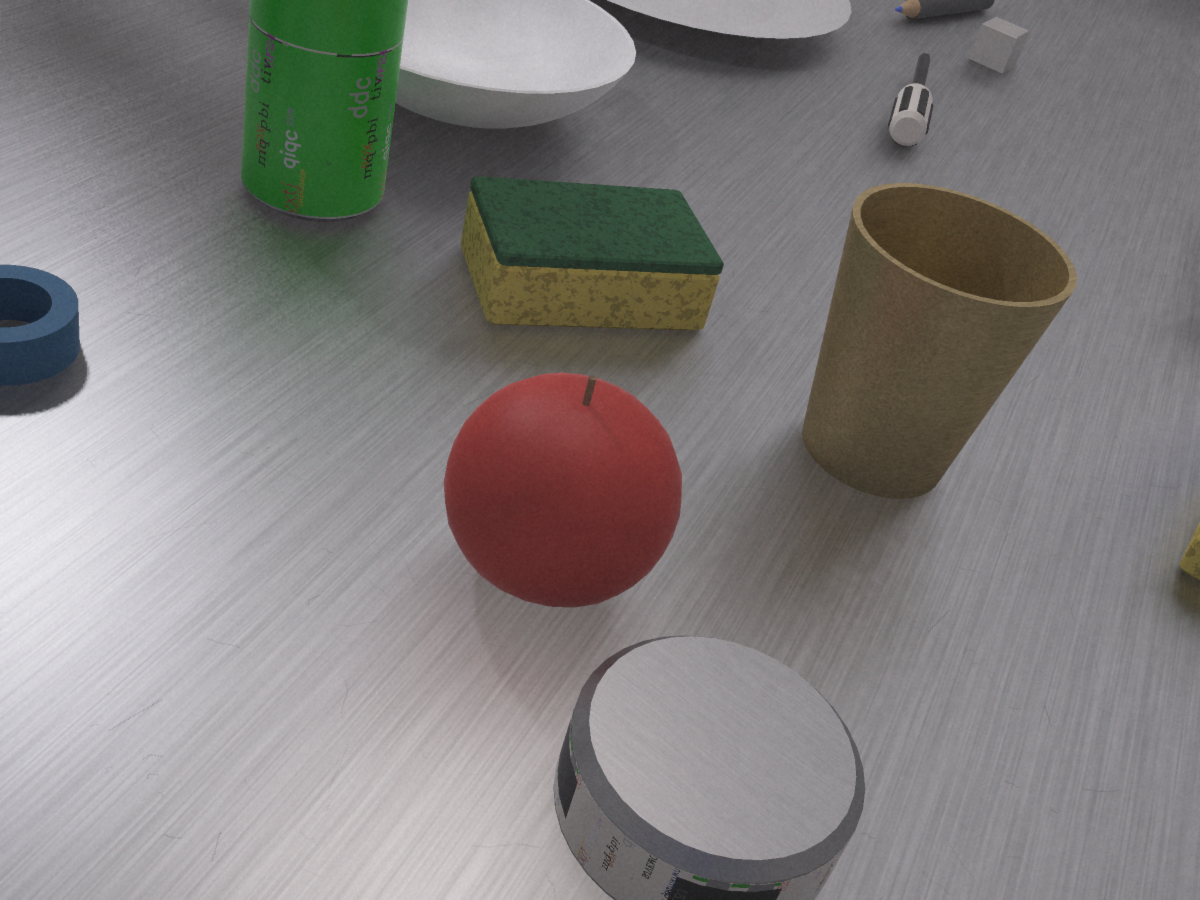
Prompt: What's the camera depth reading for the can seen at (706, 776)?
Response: 35.4 centimeters or so.

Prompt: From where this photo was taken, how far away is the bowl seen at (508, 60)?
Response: 77.4 centimeters, roughly.

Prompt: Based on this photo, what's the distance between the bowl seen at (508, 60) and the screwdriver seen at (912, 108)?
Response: About 25.0 centimeters.

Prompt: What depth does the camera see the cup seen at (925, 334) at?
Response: 47.0 centimeters from the camera.

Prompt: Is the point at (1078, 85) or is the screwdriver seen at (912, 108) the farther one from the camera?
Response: It's the point at (1078, 85).

